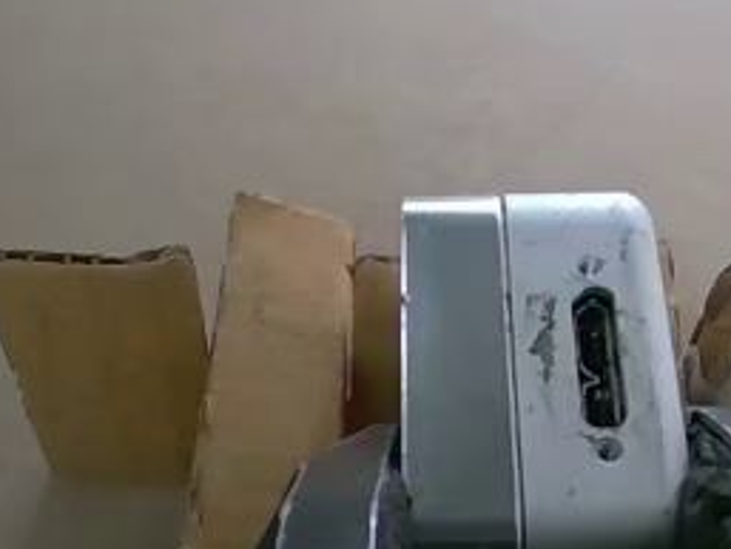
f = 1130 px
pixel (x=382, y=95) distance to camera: 21.8 centimetres
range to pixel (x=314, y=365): 13.6 centimetres
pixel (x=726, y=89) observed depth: 22.3 centimetres
